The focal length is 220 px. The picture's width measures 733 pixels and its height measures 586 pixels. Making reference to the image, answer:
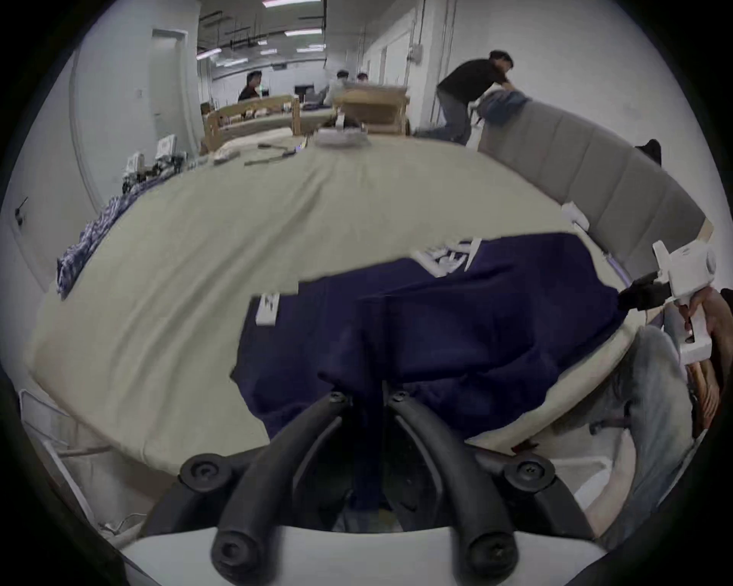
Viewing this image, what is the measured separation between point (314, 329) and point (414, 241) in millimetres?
191

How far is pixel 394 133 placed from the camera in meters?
1.310

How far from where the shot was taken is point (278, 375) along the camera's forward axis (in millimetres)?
139

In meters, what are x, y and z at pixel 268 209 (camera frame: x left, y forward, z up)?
(0.164, 0.324, 0.142)

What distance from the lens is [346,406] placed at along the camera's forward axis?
0.271 ft

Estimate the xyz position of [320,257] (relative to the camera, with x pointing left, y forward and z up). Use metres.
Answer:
(0.056, 0.254, 0.043)

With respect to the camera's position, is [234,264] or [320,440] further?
[234,264]

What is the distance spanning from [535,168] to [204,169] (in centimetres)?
125.2

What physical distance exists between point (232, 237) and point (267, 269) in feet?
0.339

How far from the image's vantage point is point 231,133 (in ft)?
4.391

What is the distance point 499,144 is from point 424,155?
519 mm

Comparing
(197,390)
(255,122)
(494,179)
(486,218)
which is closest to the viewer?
(197,390)

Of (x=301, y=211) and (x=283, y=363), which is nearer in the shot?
(x=283, y=363)

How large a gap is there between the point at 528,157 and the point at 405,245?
34.42 inches

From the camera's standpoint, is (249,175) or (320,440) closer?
(320,440)

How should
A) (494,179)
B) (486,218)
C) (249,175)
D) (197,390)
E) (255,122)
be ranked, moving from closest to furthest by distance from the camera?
1. (197,390)
2. (486,218)
3. (249,175)
4. (494,179)
5. (255,122)

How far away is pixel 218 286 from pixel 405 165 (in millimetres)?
533

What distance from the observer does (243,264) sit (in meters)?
0.239

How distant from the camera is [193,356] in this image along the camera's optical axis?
158 mm

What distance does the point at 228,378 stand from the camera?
0.152 m

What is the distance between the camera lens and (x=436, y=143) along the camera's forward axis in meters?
0.855

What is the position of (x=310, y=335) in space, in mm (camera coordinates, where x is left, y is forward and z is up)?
(43, 161, -32)

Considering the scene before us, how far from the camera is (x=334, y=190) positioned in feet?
1.238
